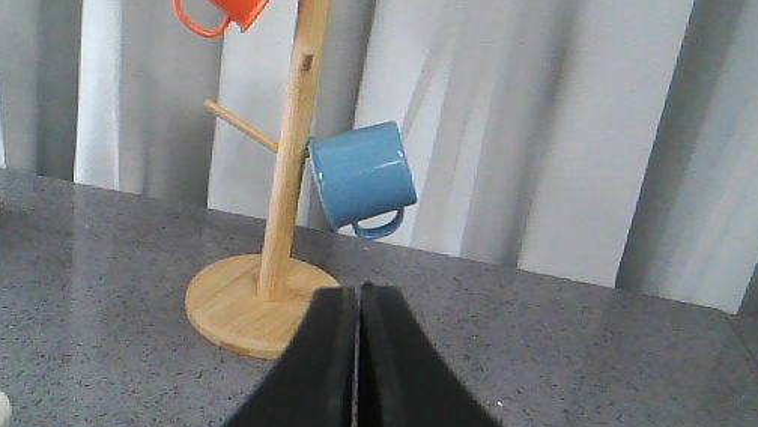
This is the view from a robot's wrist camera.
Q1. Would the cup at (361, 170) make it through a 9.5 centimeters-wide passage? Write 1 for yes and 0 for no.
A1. 1

